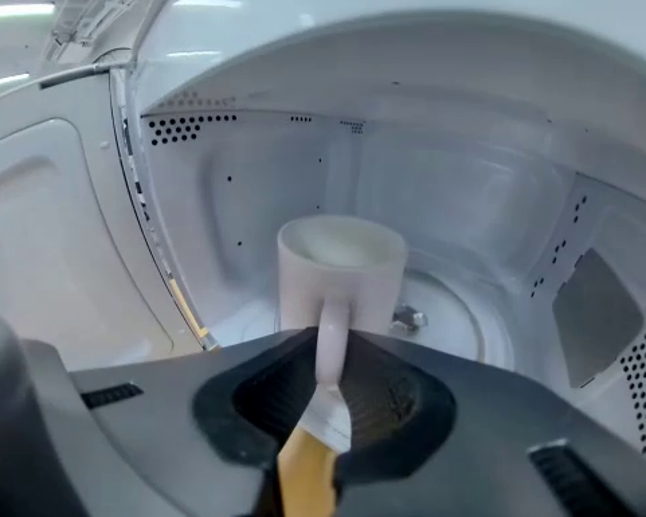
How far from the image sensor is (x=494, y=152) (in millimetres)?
179

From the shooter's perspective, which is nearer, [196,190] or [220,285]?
[196,190]

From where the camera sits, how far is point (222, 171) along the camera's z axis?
0.132 m

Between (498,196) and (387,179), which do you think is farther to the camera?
(387,179)

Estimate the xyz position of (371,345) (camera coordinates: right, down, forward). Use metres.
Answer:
(0.022, 0.041, 0.090)

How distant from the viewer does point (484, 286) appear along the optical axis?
233 millimetres

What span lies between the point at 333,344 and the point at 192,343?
0.522ft

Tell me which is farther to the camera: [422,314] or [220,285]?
[422,314]

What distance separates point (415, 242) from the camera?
11.56 inches

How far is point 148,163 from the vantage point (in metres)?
0.089

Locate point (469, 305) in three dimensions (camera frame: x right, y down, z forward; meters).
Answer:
(0.174, 0.061, 0.211)

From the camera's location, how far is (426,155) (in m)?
0.231

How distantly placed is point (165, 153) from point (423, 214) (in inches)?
11.77

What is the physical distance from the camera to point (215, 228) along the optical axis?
147 mm

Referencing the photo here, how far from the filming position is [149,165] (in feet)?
0.298

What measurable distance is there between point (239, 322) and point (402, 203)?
26.2 cm

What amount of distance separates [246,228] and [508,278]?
1.088ft
